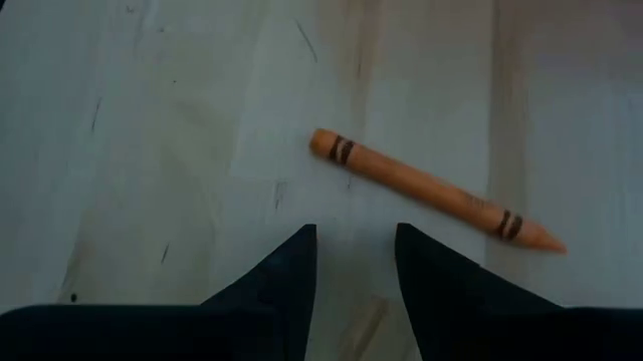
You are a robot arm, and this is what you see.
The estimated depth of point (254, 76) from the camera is 11.7 centimeters.
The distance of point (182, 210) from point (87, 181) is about 3.4 centimeters.
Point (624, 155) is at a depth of 11.5 centimeters.
